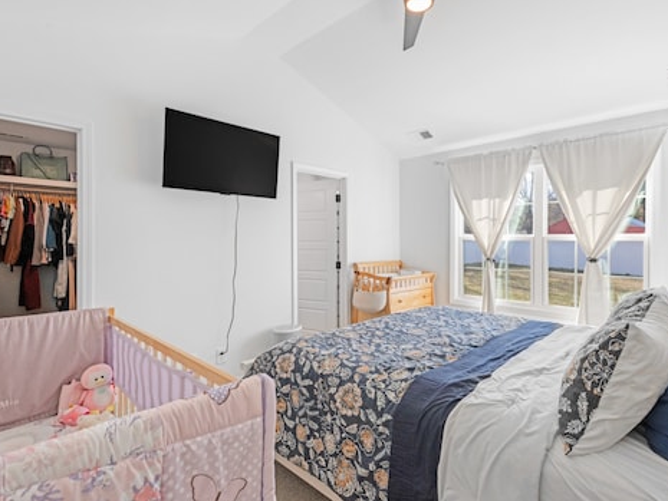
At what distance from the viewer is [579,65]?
2.95m

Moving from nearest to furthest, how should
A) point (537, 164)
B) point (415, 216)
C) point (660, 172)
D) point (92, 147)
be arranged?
point (92, 147) → point (660, 172) → point (537, 164) → point (415, 216)

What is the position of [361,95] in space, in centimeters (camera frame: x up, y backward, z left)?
(158, -402, -28)

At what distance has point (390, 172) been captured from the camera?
5.05 m

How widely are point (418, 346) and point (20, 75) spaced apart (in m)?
2.84

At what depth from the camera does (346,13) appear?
287 centimetres

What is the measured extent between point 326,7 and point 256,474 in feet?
9.28

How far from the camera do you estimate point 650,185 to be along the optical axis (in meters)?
3.40

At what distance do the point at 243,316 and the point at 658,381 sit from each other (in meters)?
2.99

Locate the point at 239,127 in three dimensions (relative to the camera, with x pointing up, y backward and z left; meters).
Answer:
(1.02, -3.31, 0.78)

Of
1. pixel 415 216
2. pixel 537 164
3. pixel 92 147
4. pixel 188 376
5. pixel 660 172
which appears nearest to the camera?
pixel 188 376

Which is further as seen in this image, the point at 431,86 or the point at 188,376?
the point at 431,86

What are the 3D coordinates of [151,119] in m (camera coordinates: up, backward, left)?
(0.97, -2.99, 1.35)

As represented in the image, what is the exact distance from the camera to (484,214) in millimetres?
4293

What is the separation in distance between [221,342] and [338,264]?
166 centimetres

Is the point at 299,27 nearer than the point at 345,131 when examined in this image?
Yes

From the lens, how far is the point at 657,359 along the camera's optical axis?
1.23 m

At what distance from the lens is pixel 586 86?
317cm

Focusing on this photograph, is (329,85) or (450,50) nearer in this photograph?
(450,50)

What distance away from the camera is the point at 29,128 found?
3.03 metres

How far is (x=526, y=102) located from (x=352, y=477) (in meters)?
3.36

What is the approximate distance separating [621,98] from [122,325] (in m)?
3.97

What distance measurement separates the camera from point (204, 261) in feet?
10.9
